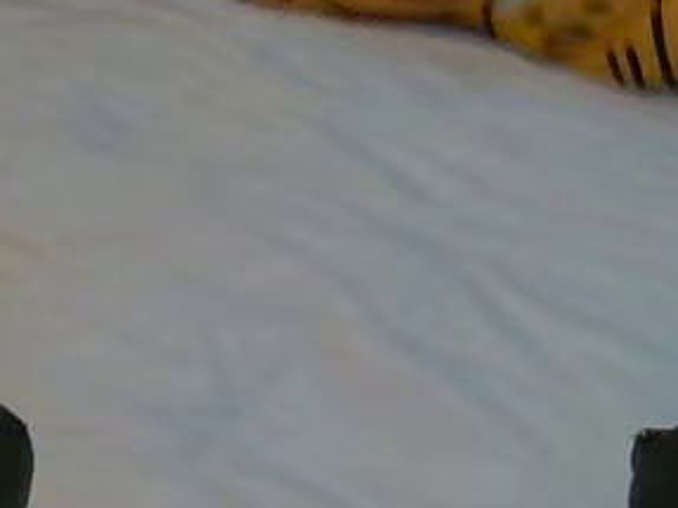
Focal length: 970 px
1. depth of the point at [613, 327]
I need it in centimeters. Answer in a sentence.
From where the picture was taken, the point at [613, 327] is about 42.6 centimeters away.
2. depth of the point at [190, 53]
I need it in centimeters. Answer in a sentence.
From where the picture was taken, the point at [190, 53] is about 64.5 centimeters away.
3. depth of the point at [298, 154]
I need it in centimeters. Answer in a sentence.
From where the picture was taken, the point at [298, 154] is about 54.1 centimeters away.
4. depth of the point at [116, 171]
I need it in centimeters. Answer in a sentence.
From where the picture was taken, the point at [116, 171] is about 52.0 centimeters away.
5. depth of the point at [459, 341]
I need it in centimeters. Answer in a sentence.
From where the picture was taken, the point at [459, 341] is about 41.5 centimeters away.
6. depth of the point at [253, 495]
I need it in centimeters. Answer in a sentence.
From where the picture was taken, the point at [253, 495] is about 34.1 centimeters away.
